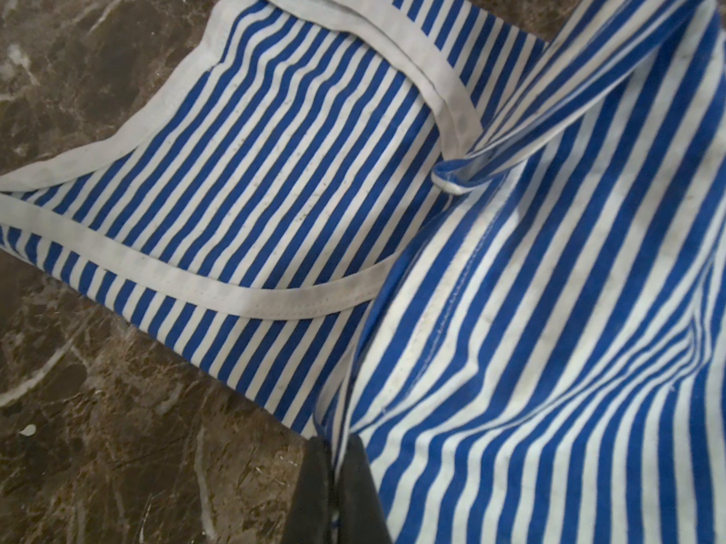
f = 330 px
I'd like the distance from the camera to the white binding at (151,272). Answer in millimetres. 140 mm
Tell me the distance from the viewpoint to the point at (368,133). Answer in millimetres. 158 mm
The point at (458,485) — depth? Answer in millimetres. 130 mm
